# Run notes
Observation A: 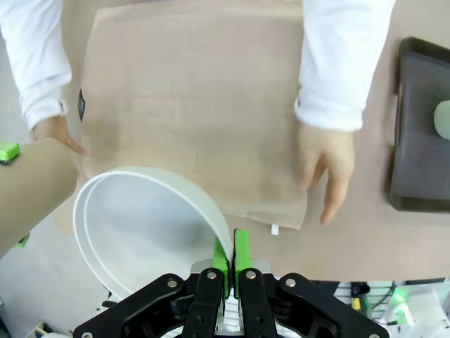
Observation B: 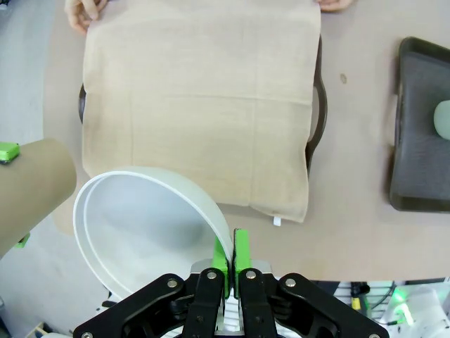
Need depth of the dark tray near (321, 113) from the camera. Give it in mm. 342 millimetres
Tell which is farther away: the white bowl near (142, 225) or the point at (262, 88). The point at (262, 88)
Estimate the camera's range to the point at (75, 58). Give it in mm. 424 millimetres
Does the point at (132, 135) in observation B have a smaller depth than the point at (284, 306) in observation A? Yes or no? No
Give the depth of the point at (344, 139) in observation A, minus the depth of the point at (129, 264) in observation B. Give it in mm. 103 millimetres
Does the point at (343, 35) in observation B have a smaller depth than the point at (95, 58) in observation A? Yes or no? Yes
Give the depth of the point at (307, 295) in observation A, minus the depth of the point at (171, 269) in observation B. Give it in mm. -88 millimetres
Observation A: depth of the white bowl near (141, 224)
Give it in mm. 170 millimetres
